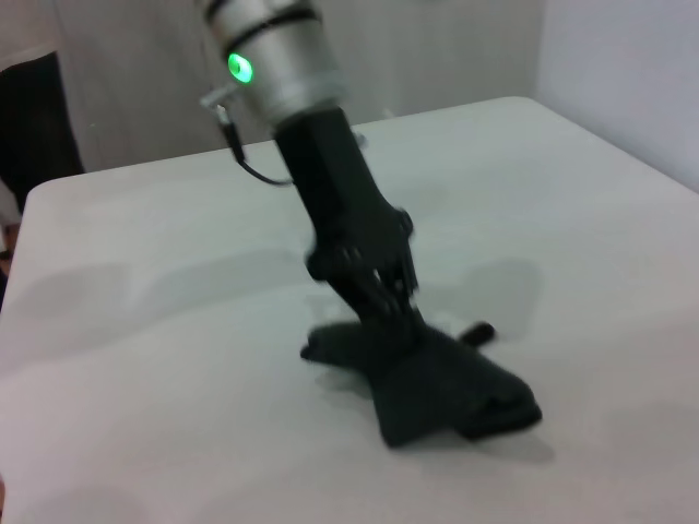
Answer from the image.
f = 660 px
Of the point at (x=123, y=46) and the rag at (x=437, y=388), the one sitting further away is the point at (x=123, y=46).
Of the point at (x=514, y=296) and the point at (x=253, y=23), the one sitting further away is the point at (x=514, y=296).
Of the point at (x=52, y=284) and the point at (x=14, y=418), the one sitting further away is the point at (x=52, y=284).
Of the point at (x=42, y=209) and the point at (x=295, y=322), the one sitting further away is the point at (x=42, y=209).
Measured in 3D, the distance from the rag at (x=437, y=388) to the point at (x=42, y=209) is 458 mm.
